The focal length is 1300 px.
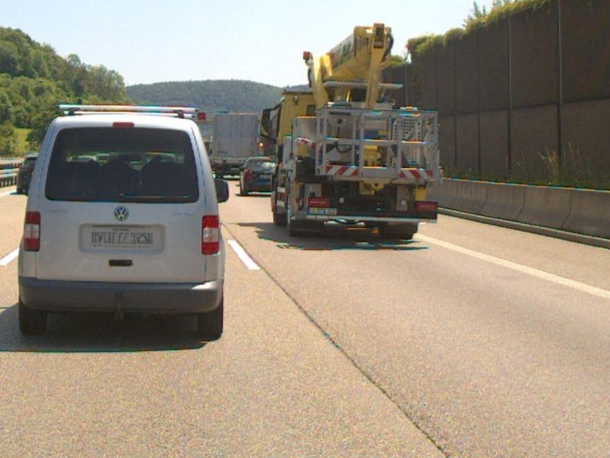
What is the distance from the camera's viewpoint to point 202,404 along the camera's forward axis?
8.04 m

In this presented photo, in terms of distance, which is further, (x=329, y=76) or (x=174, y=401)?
(x=329, y=76)

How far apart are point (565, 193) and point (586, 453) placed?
2116 centimetres

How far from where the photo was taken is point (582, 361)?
33.7 ft

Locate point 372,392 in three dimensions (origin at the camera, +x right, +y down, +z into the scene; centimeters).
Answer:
(44, 101, 868)

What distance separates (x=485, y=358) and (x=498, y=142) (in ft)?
104

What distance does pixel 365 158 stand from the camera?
73.4ft

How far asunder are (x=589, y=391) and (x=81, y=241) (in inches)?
153

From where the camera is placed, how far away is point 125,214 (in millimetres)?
9937

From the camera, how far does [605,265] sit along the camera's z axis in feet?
63.9

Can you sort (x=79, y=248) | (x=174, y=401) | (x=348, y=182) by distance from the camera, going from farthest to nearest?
(x=348, y=182) → (x=79, y=248) → (x=174, y=401)

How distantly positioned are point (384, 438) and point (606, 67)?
1000 inches

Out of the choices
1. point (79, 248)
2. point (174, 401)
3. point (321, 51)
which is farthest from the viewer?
point (321, 51)

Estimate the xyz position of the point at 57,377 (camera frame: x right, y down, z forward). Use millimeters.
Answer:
(-1715, 982, 9015)

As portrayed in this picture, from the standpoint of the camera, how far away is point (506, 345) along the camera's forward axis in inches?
432

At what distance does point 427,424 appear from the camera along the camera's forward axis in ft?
25.1

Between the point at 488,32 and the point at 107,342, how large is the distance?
33109mm

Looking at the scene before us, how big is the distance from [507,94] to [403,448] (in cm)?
3386

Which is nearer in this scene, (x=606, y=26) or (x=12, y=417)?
(x=12, y=417)

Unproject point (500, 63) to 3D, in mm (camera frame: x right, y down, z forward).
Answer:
(5980, -4872, 40734)

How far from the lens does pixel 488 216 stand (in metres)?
32.9

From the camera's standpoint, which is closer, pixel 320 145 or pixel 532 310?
pixel 532 310

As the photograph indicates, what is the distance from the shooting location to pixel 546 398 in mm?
8528
